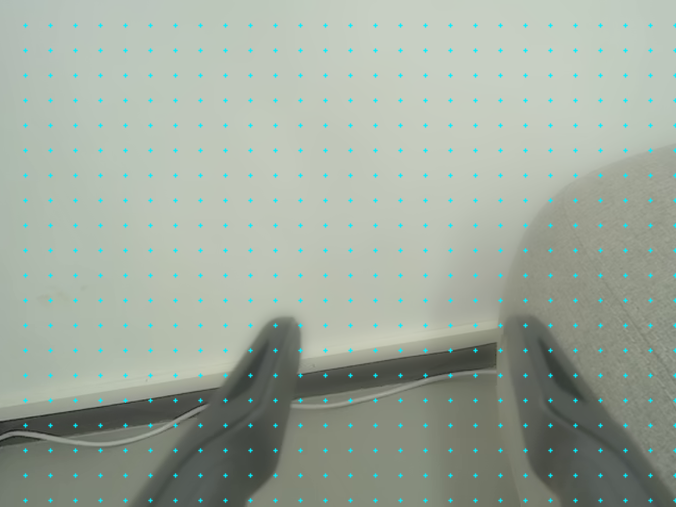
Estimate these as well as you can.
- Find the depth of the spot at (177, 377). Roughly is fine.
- 59 cm
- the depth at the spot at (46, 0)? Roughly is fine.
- 40 cm
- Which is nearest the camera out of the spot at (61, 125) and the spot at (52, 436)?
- The spot at (61, 125)
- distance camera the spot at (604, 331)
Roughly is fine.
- 21 cm
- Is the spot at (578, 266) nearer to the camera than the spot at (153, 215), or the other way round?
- The spot at (578, 266)
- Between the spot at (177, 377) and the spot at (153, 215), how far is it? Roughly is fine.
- 20 cm
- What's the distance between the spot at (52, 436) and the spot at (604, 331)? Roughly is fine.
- 63 cm
